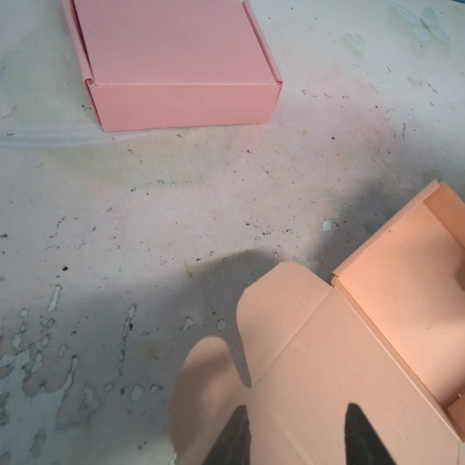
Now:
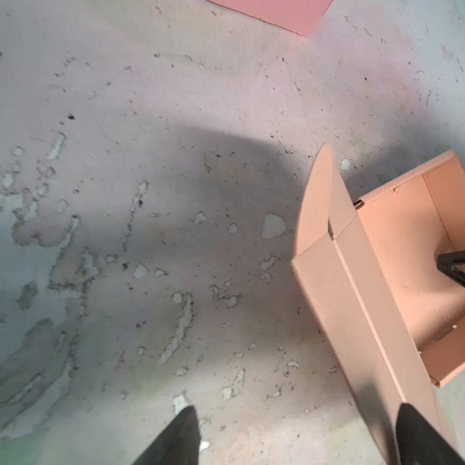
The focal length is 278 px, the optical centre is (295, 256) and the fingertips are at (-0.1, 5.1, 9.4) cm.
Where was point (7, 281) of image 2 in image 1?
[20, 434]
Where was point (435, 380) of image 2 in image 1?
out of view
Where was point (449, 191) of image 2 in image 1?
[451, 213]
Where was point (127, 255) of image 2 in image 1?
[124, 380]
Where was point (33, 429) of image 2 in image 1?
out of view
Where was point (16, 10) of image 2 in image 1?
[16, 196]
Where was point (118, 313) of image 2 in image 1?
[119, 439]
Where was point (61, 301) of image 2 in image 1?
[67, 441]
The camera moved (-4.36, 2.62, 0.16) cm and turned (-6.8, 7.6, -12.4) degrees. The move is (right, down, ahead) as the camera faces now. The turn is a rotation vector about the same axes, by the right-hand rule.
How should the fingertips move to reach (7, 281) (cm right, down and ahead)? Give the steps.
Same point in image 1: (20, 434)
Lens distortion: small
Without the rotation = (20, 434) rotated by (6.8, -7.6, 12.4) degrees = (-78, 344)
Disparity in x = -78 - 7 = -85 px
Pixels from centre = -78 - 295 = -373 px
Depth = (focal length * move right - pixels from centre * move ahead) / disparity = (278 * (-4.36) - (-373) * 0.16) / (-85) = (-1212.08 - (-59.68)) / (-85) = -1152.4 / (-85) = 13.6 cm
Right of the camera ~ -14.1 cm
Down from the camera ~ 1.0 cm
Offset = (right, down, depth) - fingertips = (-14.1, 1.0, 13.6) - (-0.1, 5.1, 9.4) = (-14.0, -4.1, 4.2) cm
Between the fingers? no
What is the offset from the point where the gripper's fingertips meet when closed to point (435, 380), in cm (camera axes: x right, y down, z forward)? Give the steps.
Same point in image 1: out of view, so can't triangulate
Estimated depth ~ 23.2 cm
Right of the camera ~ 11.7 cm
Down from the camera ~ 9.6 cm
Offset = (right, down, depth) - fingertips = (11.7, 9.6, 23.2) - (-0.1, 5.1, 9.4) = (11.8, 4.5, 13.8) cm
Between the fingers? no
